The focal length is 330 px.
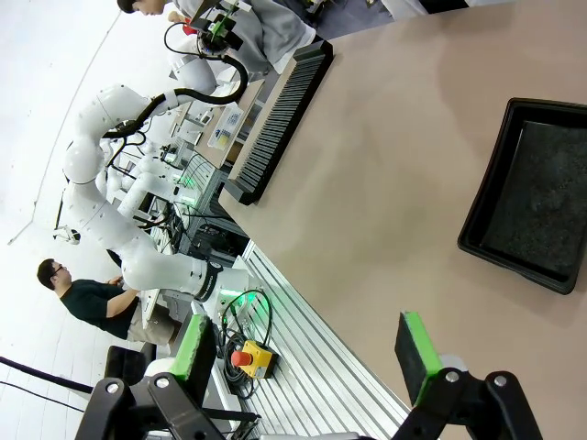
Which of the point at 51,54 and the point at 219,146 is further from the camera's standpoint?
the point at 51,54

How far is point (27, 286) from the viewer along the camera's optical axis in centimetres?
299.3

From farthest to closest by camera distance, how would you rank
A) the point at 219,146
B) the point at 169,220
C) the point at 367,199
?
the point at 169,220 → the point at 219,146 → the point at 367,199

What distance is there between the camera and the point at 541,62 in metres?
0.299

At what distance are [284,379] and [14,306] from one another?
11.845 ft

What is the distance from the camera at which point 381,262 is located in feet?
1.423

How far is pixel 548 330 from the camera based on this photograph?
0.224 metres

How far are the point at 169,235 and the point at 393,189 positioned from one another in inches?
79.53

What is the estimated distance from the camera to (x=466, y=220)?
1.041 ft

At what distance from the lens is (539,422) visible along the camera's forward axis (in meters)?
0.192

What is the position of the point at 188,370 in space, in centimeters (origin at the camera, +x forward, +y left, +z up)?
(10.5, 3.7, -5.1)

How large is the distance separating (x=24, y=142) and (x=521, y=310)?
5701 mm

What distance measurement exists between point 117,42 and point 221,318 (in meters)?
4.773

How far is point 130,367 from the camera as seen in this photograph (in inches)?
96.58

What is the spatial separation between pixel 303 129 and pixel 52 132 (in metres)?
4.966

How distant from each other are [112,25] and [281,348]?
5.103 metres

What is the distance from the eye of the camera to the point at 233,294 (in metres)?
0.973

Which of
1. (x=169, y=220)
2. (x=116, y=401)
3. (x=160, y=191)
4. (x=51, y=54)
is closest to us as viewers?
(x=116, y=401)

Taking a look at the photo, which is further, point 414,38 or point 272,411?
point 272,411

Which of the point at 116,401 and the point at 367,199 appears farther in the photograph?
the point at 367,199

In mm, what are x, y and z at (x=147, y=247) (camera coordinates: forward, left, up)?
(866, 414, -60)

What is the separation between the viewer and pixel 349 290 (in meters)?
0.463

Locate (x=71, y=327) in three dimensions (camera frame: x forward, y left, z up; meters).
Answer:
(2.988, 2.487, -1.130)
